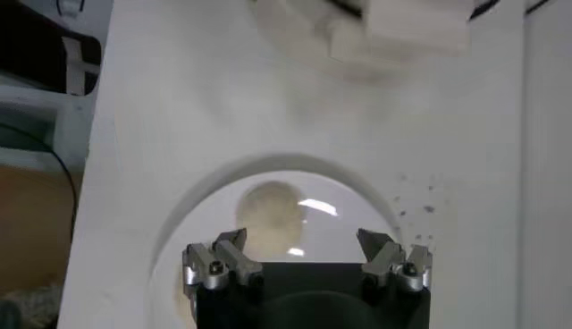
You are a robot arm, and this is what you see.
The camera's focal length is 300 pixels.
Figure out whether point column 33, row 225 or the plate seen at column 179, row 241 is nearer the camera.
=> Pretty sure it's the plate seen at column 179, row 241.
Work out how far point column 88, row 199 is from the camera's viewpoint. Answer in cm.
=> Roughly 34.1 centimetres.
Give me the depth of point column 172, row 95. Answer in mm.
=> About 367 millimetres.
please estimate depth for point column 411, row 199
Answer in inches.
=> Looks like 16.1 inches.
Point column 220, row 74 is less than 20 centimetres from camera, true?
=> No
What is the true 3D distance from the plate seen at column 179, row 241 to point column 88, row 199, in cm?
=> Close to 11.8 centimetres.
